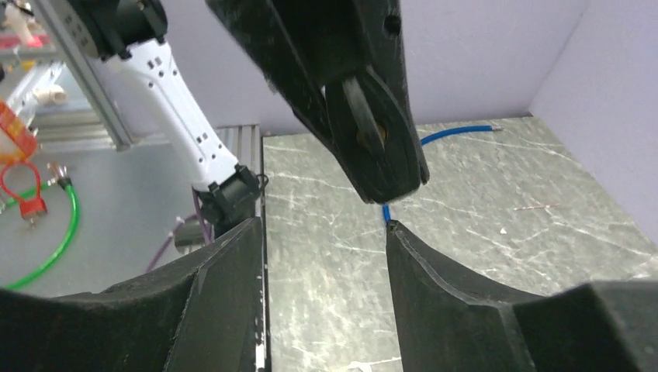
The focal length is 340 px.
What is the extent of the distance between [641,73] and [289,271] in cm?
73.0

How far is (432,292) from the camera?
0.247ft

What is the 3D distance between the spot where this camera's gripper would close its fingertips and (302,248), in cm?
44.9

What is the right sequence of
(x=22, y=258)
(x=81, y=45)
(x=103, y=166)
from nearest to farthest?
(x=81, y=45), (x=22, y=258), (x=103, y=166)

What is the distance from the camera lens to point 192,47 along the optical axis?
2.089 ft

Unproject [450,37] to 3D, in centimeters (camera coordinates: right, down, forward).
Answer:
(24.4, -31.1, 70.7)

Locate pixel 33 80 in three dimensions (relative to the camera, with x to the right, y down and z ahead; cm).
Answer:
(-80.7, -28.0, 89.2)

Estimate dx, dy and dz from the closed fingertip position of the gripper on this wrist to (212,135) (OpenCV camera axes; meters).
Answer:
(-0.164, -0.087, 0.314)

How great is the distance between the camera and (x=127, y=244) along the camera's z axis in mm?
572

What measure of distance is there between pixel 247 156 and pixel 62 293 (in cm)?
39.0

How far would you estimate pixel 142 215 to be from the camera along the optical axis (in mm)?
613

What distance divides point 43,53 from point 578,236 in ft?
4.627

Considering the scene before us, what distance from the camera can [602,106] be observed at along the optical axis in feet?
2.280

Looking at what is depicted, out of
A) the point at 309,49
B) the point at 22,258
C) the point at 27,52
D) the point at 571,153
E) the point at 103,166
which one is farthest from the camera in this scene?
the point at 27,52

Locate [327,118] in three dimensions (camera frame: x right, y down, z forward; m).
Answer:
(-0.003, -0.031, 0.159)

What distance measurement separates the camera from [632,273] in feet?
1.882

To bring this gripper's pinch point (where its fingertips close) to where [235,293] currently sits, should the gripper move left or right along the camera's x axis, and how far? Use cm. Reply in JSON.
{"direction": "left", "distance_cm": 2.7}

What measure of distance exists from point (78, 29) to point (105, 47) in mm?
30

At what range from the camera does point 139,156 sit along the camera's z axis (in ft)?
2.347

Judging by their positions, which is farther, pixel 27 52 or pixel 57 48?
pixel 27 52

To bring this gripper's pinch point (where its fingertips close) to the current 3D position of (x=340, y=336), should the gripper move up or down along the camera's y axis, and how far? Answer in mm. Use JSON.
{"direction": "down", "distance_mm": 203}

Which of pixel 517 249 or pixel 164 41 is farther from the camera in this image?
pixel 517 249

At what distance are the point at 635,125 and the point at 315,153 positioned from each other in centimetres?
62.6

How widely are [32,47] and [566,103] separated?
1443 mm

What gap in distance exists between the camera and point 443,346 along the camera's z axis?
6.8 centimetres

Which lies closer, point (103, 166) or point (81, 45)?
point (81, 45)

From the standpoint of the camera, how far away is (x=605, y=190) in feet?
2.307
